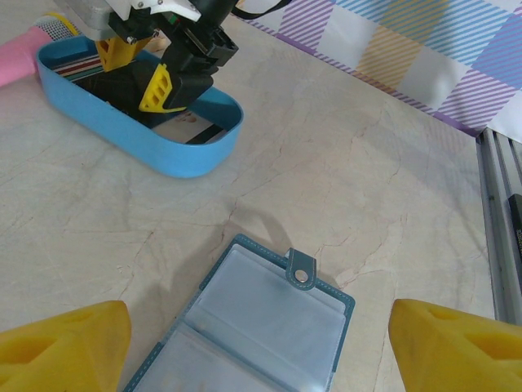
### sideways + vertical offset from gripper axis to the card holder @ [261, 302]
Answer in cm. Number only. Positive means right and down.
[0.3, 8.5]

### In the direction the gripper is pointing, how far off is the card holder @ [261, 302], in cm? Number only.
9.4

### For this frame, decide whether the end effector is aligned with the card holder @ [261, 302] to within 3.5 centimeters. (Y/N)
N

